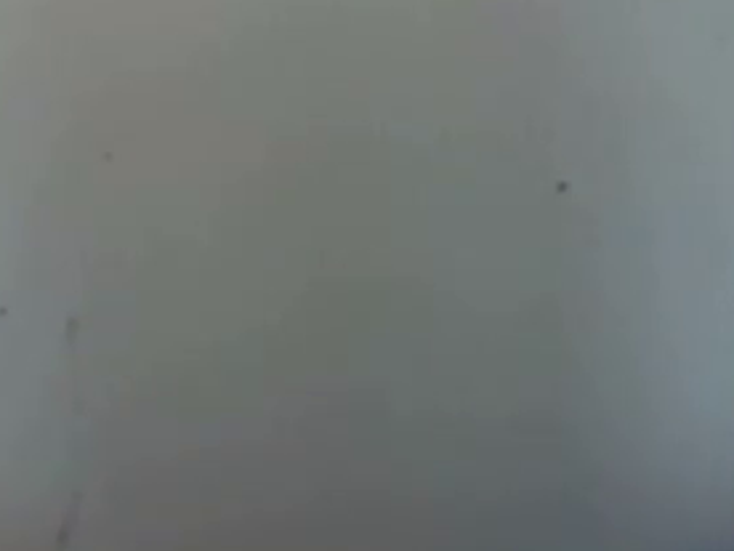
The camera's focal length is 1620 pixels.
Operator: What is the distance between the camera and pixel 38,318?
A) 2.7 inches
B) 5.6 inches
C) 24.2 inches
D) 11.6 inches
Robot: B
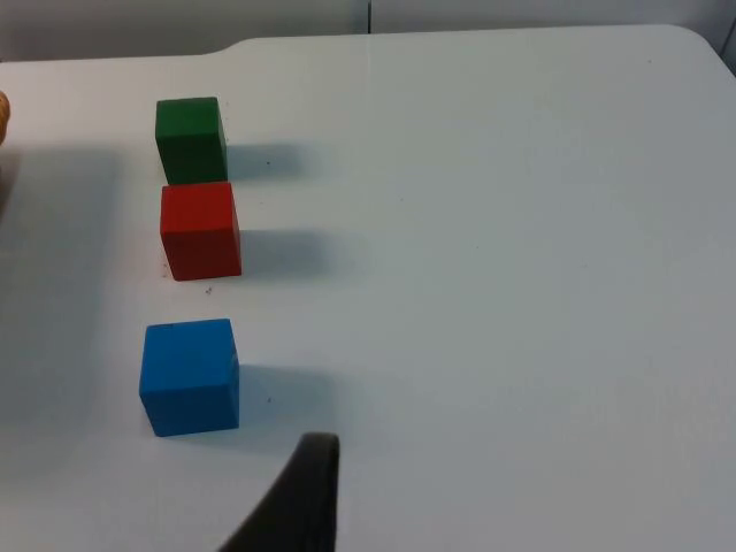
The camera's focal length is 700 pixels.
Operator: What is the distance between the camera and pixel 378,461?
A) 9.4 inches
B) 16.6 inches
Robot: B
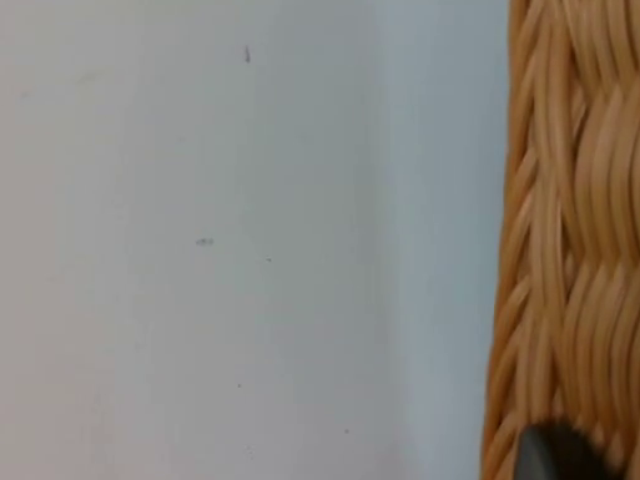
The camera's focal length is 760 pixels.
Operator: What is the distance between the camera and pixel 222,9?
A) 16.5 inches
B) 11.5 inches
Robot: B
